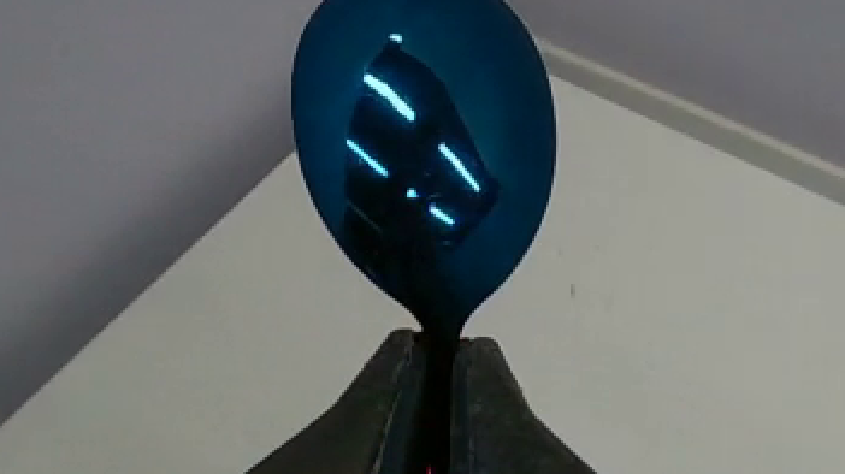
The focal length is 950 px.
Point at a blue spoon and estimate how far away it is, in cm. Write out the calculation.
Location: (422, 104)
Opposite edges: (309, 23), (536, 232)
Apparent size = sqrt((536 - 309)**2 + (232 - 23)**2) = 309 px
Real size ~ 4.3 cm
Distance = focal length * real size / apparent size = 950 * 4.3 / 309 = 13.2 cm
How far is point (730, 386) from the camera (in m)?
0.448
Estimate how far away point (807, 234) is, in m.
0.510
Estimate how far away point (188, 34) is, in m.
0.471
